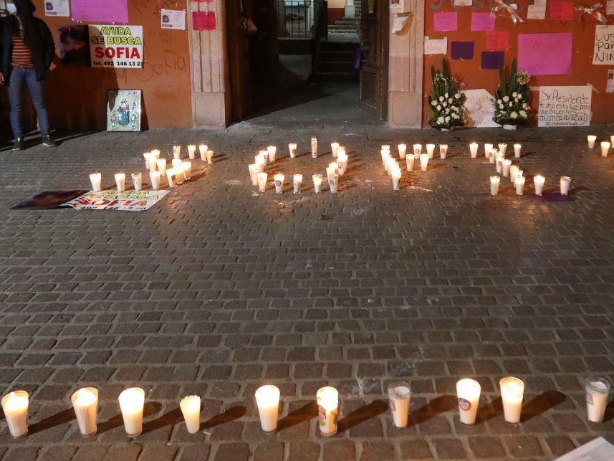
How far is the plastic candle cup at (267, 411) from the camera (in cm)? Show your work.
Endpoints: (267, 384), (267, 432)
Real size ≈ 22.5 cm
Size in the image = 432 - 384 = 48 px
Focal length ≈ 650 px
Depth = focal length × real size / size in the image = 650 × 22.5 / 48 = 304.7 cm
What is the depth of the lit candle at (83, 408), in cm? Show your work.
Endpoints: (85, 386), (85, 435)
Real size ≈ 22.8 cm
Size in the image = 435 - 386 = 49 px
Depth = focal length × real size / size in the image = 650 × 22.8 / 49 = 302.4 cm
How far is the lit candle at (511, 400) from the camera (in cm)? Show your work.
Endpoints: (512, 376), (512, 423)
Real size ≈ 22.7 cm
Size in the image = 423 - 376 = 47 px
Depth = focal length × real size / size in the image = 650 × 22.7 / 47 = 313.9 cm
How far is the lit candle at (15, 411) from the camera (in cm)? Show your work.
Endpoints: (15, 390), (13, 437)
Real size ≈ 21.7 cm
Size in the image = √((15 - 13)² + (437 - 390)²) = 47 px
Depth = focal length × real size / size in the image = 650 × 21.7 / 47 = 300.1 cm
